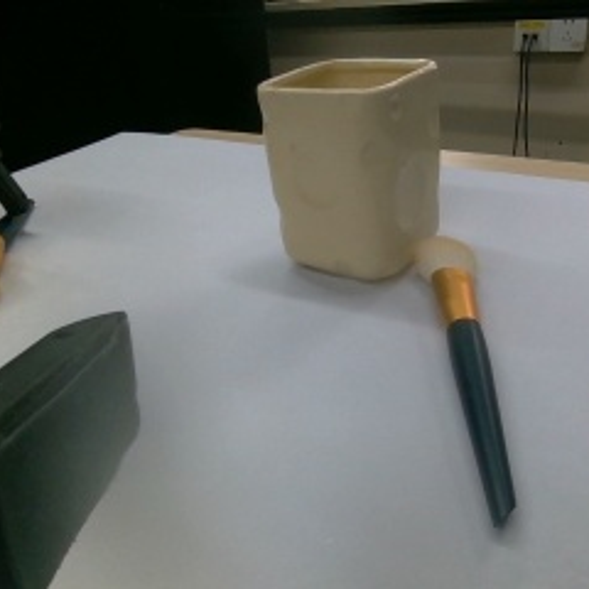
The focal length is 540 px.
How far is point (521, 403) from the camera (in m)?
0.217
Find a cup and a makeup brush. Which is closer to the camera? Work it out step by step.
Cup: pixel (352, 109), depth ≈ 25.3 cm
Makeup brush: pixel (445, 261), depth ≈ 29.1 cm
Comparison: 25.3 < 29.1
Closer to the camera: cup
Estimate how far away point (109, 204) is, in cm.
46.3
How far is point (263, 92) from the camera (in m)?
0.277
